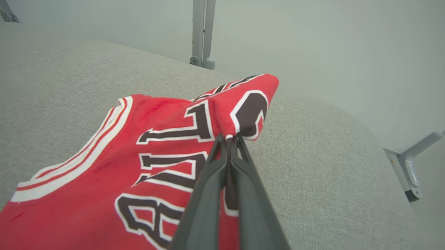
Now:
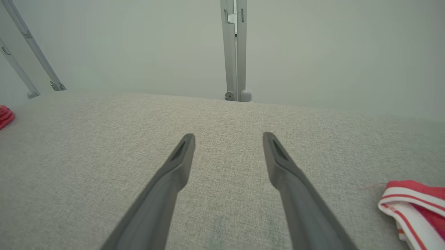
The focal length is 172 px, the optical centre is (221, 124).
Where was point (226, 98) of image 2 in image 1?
[190, 62]
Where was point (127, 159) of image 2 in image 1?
[78, 92]
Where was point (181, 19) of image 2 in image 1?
out of view
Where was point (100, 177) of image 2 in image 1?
[54, 101]
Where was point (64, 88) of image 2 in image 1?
[16, 20]
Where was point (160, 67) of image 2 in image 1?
[127, 17]
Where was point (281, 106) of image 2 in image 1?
[224, 74]
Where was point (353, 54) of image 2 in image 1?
[302, 43]
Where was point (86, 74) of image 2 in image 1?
[45, 9]
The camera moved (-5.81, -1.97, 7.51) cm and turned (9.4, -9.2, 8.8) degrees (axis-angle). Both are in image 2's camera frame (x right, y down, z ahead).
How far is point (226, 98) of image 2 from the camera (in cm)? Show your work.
In image 1: (190, 62)
Lens distortion: small
Corrected for the turn = (190, 62) rotated by (-9.4, 9.2, -8.8) degrees = (212, 96)
Parallax in x = 212 - 226 = -14 px
Pixels from centre = 212 - 221 = -9 px
Depth = (focal length * move right - pixels from centre * move ahead) / parallax = (172 * (-5.81) - (-9) * 7.51) / (-14) = (-999.32 - (-67.59)) / (-14) = -931.73 / (-14) = 66.6 cm
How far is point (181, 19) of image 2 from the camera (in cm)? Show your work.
In image 1: out of view, so can't triangulate
Estimated depth ≈ 54.9 cm
